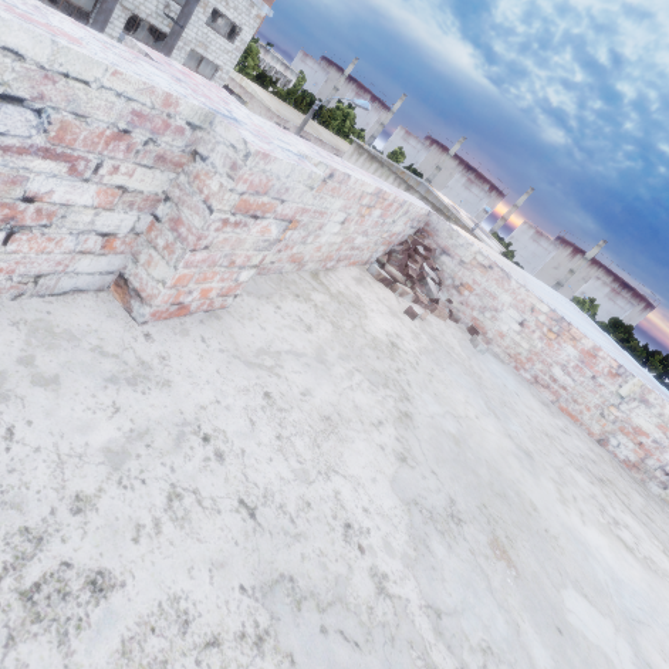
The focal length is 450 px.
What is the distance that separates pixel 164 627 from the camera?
1.03 m

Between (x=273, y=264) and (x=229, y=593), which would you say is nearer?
(x=229, y=593)

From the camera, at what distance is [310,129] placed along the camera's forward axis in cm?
5611

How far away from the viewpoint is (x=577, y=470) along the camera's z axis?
13.3 ft

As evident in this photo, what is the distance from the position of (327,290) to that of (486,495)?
1.66 meters

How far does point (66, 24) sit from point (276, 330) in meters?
1.59

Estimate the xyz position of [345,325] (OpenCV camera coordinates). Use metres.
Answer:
(0.06, -0.07, 3.09)

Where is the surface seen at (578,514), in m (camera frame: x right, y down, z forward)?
(1.59, 1.16, 3.28)

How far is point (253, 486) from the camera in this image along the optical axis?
1.50 meters

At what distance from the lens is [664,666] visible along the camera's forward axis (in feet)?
8.07

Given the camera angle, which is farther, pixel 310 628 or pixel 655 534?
pixel 655 534

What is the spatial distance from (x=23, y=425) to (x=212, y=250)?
0.84 meters

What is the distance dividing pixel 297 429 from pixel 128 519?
0.82m

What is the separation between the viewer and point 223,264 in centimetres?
182

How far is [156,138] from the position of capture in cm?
130

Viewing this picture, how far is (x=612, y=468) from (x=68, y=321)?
5235 mm

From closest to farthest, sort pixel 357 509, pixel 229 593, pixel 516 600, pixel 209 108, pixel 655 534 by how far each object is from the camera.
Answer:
pixel 229 593, pixel 209 108, pixel 357 509, pixel 516 600, pixel 655 534

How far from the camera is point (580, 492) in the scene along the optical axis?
3.67 metres

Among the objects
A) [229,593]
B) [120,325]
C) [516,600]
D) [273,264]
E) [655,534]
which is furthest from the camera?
[655,534]

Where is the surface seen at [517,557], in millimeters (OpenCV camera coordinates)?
(834, 1014, 2302)

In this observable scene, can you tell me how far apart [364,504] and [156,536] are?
865mm

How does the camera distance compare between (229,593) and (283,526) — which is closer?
(229,593)

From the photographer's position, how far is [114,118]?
1134mm
